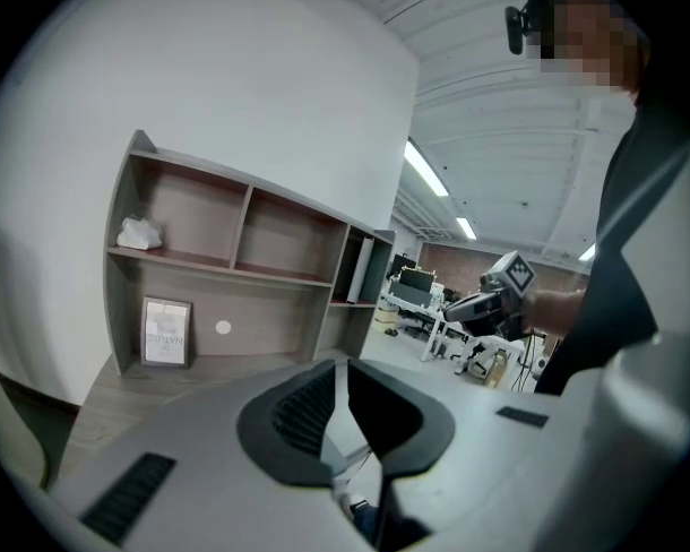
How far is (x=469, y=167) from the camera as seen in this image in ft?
6.281

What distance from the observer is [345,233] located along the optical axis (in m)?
0.541

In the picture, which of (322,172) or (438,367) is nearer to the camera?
(322,172)

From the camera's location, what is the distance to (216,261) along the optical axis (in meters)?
0.385

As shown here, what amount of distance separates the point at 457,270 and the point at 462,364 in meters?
3.366

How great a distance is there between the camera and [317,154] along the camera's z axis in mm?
536

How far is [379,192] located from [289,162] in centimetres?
44.5

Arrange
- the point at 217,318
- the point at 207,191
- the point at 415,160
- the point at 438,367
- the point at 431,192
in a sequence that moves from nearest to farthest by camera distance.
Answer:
the point at 207,191 → the point at 217,318 → the point at 415,160 → the point at 438,367 → the point at 431,192

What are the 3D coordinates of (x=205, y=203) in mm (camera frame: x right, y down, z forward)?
(-392, -208, 374)

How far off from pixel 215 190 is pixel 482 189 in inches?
138.88

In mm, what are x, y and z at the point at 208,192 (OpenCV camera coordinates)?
(-383, -237, 373)

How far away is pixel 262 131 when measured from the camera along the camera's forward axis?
1.334ft

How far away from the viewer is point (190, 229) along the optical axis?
1.199 feet

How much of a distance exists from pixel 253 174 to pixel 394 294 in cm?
288.6

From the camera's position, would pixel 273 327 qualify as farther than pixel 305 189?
Yes

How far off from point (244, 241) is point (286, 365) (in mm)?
463

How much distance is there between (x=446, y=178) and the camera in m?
2.414

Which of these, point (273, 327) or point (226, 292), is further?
point (273, 327)

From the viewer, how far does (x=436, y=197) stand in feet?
10.115

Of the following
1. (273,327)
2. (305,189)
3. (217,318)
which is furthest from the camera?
(273,327)

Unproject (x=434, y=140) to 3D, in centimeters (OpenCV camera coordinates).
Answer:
(113.6, -169.7, 166.3)

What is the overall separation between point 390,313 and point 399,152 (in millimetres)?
2944

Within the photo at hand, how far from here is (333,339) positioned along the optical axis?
0.796 m
